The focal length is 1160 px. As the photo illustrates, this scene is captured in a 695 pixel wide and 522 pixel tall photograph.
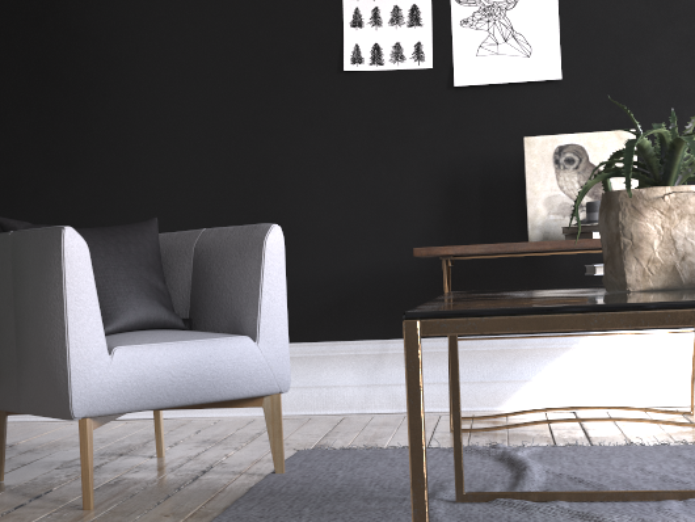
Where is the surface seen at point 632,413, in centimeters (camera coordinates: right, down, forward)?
(117, 63, 486)

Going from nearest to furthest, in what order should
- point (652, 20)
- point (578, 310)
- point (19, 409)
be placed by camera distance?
point (578, 310)
point (19, 409)
point (652, 20)

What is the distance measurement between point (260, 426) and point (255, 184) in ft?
3.73

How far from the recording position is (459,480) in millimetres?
3088

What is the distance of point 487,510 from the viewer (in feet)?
9.77

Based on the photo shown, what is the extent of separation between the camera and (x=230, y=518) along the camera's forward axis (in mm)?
2981

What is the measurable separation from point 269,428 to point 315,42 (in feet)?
7.28

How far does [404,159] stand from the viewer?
17.1 ft

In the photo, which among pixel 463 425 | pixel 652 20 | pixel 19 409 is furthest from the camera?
pixel 652 20

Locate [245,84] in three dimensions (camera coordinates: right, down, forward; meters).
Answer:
(-0.47, -0.80, 5.32)

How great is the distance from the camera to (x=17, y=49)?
17.9ft

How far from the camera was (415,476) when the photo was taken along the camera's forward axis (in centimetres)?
168

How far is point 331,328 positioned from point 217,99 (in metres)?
1.17

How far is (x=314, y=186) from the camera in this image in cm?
527

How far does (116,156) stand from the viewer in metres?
5.39

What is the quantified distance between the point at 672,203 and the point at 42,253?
5.88 feet

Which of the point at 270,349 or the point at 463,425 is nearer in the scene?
the point at 270,349

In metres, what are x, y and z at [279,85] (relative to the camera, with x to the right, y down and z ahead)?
(-0.31, -0.79, 5.30)

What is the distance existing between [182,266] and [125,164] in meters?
1.61

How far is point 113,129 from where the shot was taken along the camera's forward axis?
539 cm

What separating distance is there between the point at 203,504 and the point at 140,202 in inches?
94.9

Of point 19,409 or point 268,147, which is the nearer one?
point 19,409

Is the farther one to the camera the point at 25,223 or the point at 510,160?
the point at 510,160
